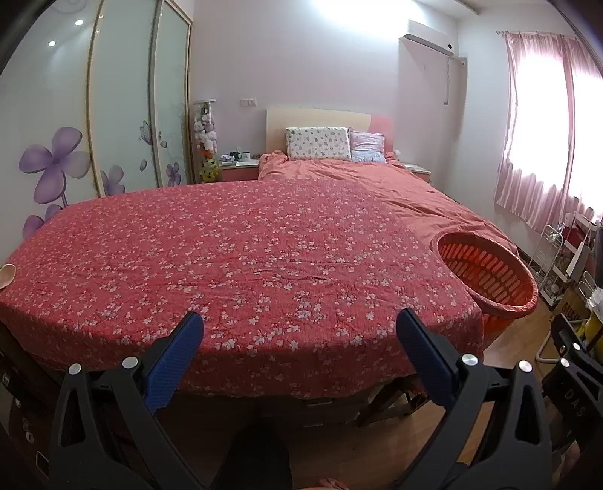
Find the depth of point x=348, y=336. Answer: 22.6 centimeters
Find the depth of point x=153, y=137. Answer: 143.5 centimeters
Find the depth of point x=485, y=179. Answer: 214.6 centimeters
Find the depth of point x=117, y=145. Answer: 100.4 centimeters
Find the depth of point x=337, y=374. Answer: 23.6 centimeters
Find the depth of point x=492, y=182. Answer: 204.1 centimeters
